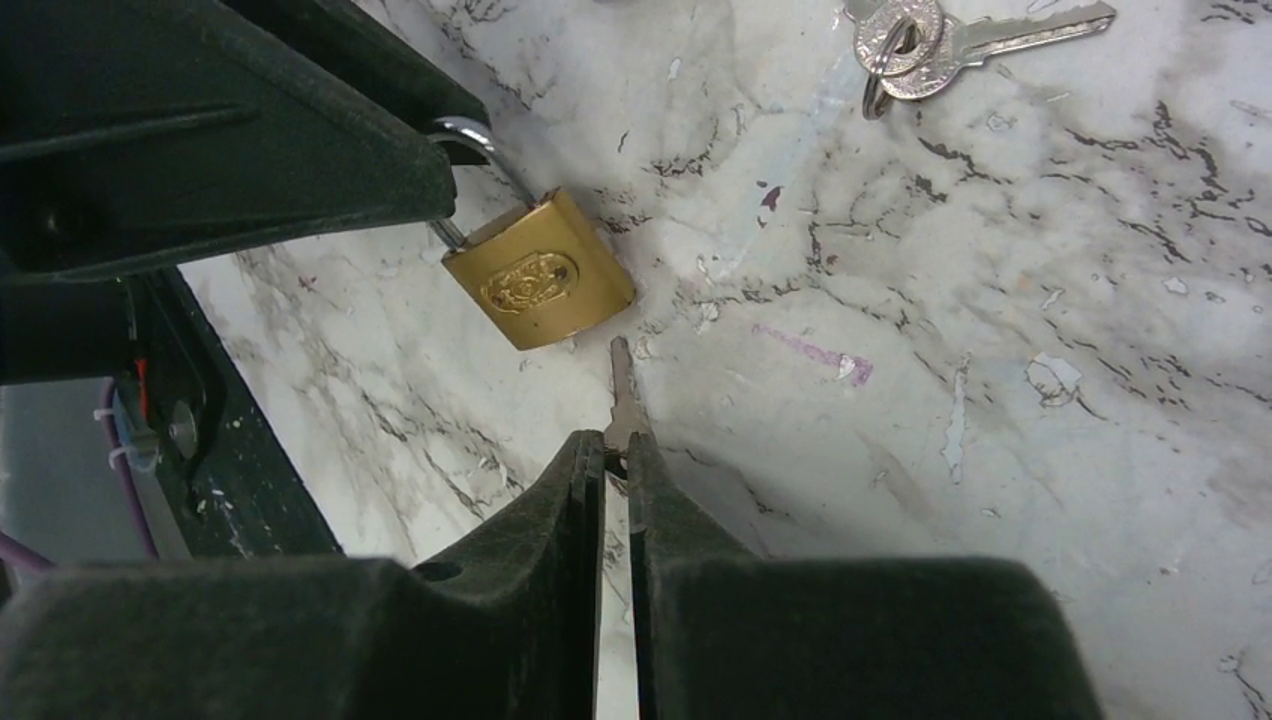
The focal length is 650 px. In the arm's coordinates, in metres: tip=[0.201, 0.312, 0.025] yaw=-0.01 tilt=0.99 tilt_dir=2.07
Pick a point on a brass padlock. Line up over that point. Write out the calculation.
Brass padlock: at (536, 269)
Spot straight below the gripper: (650, 438)
Gap right in the image: about -0.015 m
Gap up in the image: about 0.040 m
Image right, in the arm's axes = (cos(yaw), sin(yaw)) = (cos(-0.01), sin(-0.01)) = (1.000, -0.010)
Image up, in the arm's axes = (-sin(yaw), cos(yaw)) = (0.010, 1.000)
Move = gap right * image right + gap up * image up = -0.015 * (1.000, -0.010) + 0.040 * (0.010, 1.000) = (-0.015, 0.040) m
Target = tip + move = (0.201, 0.312) + (-0.015, 0.040) = (0.186, 0.352) m
Length of the move = sqrt((-0.015)^2 + 0.040^2) = 0.043 m
Lined up before moving (within 0.02 m)? 0.043 >= 0.02, so no
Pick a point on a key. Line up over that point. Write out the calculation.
Key: at (974, 41)
Spot straight below the gripper: (650, 438)
Gap right in the image: about 0.072 m
Gap up in the image: about 0.075 m
Image right, in the arm's axes = (cos(yaw), sin(yaw)) = (cos(-0.01), sin(-0.01)) = (1.000, -0.010)
Image up, in the arm's axes = (-sin(yaw), cos(yaw)) = (0.010, 1.000)
Move = gap right * image right + gap up * image up = 0.072 * (1.000, -0.010) + 0.075 * (0.010, 1.000) = (0.073, 0.074) m
Target = tip + move = (0.201, 0.312) + (0.073, 0.074) = (0.274, 0.386) m
Length of the move = sqrt(0.073^2 + 0.074^2) = 0.104 m
Lined up before moving (within 0.02 m)? 0.104 >= 0.02, so no
